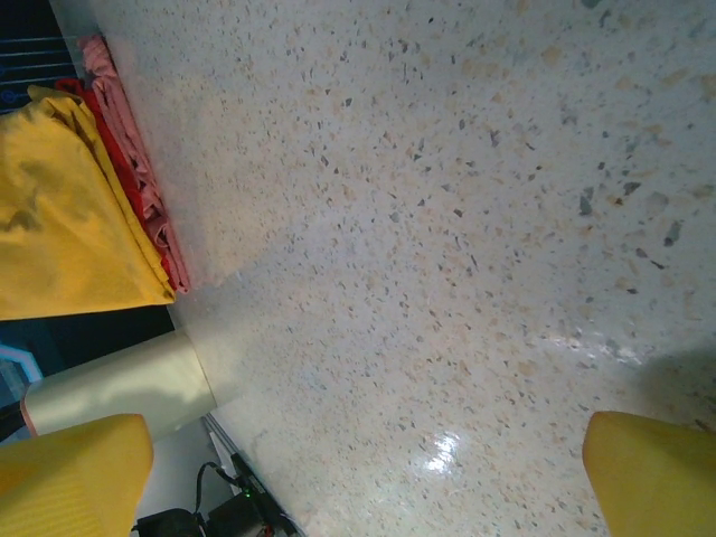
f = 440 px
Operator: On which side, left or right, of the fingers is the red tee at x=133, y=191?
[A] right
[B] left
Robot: [B]
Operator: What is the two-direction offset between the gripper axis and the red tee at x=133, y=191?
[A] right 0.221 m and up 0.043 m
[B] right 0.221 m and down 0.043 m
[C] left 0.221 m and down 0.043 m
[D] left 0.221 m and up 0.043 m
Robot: [C]
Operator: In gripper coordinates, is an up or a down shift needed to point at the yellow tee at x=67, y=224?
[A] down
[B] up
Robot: [A]
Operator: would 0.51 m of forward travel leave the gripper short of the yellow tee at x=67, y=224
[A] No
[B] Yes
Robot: [A]
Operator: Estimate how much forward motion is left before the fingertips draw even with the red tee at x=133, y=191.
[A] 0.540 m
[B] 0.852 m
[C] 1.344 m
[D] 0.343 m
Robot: [D]
